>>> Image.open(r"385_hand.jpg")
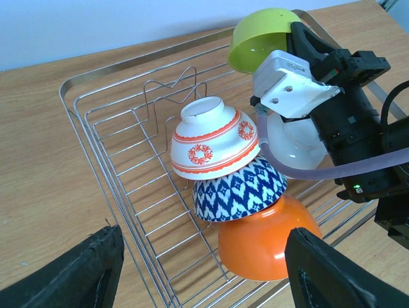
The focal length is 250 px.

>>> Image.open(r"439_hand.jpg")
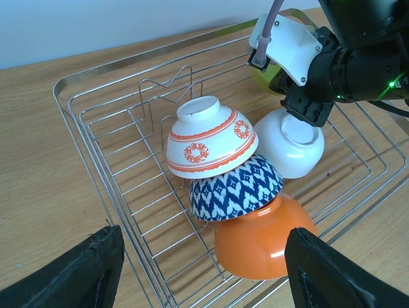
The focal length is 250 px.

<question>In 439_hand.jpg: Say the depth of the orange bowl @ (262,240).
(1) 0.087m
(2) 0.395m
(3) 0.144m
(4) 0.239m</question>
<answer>4</answer>
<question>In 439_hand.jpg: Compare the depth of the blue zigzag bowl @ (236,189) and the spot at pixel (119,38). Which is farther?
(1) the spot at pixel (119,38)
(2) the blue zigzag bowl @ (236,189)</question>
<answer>1</answer>
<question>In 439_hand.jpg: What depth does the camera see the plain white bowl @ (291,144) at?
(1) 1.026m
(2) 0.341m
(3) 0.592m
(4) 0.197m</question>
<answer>2</answer>
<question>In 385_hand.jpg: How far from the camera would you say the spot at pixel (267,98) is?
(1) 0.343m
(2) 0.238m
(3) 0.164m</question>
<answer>2</answer>
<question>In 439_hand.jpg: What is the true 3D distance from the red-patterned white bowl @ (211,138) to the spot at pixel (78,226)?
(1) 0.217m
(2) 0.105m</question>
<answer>1</answer>
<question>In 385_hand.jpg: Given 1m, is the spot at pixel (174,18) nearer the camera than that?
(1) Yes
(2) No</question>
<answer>1</answer>
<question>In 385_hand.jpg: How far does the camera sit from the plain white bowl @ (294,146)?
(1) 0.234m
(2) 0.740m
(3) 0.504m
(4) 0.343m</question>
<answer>4</answer>
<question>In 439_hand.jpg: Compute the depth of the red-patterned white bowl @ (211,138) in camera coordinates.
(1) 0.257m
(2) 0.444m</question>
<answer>1</answer>
